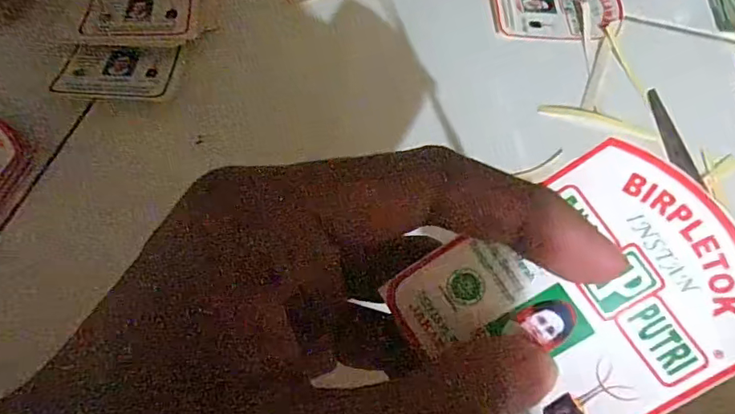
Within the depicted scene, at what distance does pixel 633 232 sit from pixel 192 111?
18.5 centimetres

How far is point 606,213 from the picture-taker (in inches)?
4.52

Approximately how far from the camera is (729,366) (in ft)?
0.37

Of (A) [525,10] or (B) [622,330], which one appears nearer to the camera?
(B) [622,330]

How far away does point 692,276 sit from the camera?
114 millimetres

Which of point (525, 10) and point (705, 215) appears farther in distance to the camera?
point (525, 10)

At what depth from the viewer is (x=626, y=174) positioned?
11.4cm

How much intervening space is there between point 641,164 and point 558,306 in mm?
36

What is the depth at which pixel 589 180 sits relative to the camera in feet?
0.38

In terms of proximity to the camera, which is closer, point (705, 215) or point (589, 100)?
point (705, 215)

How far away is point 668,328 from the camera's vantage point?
0.378ft

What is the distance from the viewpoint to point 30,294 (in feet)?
0.68

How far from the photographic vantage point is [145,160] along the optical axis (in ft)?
0.72

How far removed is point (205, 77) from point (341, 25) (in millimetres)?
82

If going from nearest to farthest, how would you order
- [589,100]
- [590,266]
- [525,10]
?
[590,266]
[589,100]
[525,10]

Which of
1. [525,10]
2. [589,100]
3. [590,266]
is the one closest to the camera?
[590,266]

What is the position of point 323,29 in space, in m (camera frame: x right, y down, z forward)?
(-0.025, -0.098, 0.265)

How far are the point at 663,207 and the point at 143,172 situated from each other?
0.20 m

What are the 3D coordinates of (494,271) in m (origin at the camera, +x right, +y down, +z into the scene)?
(0.029, 0.015, 0.119)

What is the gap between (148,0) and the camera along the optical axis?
0.25 m

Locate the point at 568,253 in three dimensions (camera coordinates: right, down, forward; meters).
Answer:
(0.041, 0.009, 0.107)

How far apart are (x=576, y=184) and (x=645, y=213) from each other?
15mm
